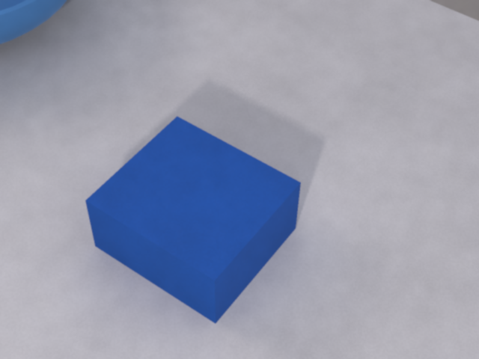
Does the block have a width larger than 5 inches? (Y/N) N
